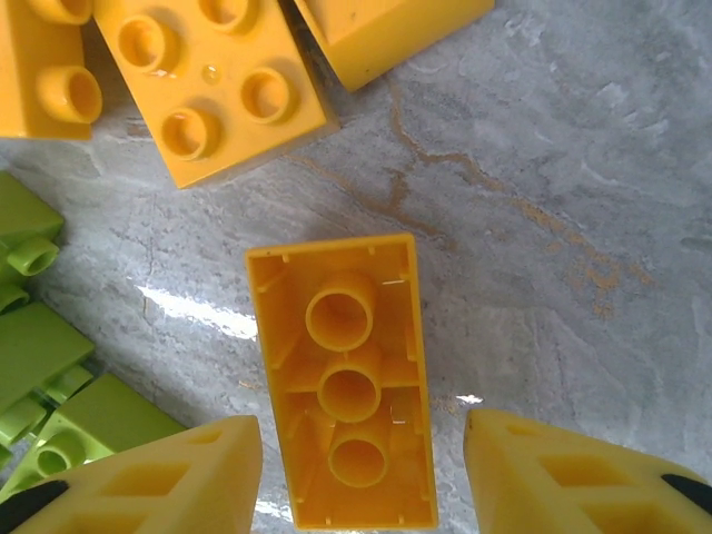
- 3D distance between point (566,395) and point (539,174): 54 millimetres
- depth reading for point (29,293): 113 millimetres
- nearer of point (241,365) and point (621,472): Point (621,472)
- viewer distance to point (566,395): 106 millimetres
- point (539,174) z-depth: 94 millimetres
